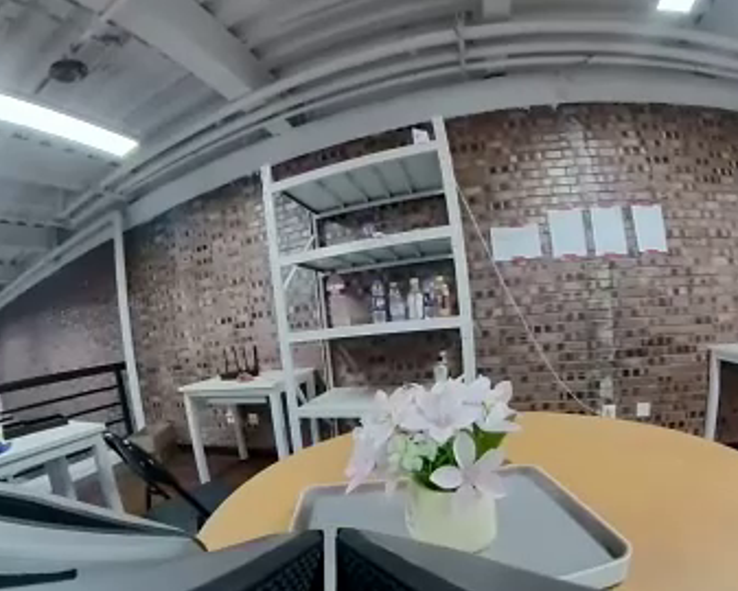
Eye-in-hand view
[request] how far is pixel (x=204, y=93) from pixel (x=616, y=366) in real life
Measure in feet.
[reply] 11.4 feet.
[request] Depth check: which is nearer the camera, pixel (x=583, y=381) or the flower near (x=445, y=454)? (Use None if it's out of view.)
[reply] The flower near (x=445, y=454).
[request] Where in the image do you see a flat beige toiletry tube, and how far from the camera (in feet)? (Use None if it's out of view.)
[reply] None
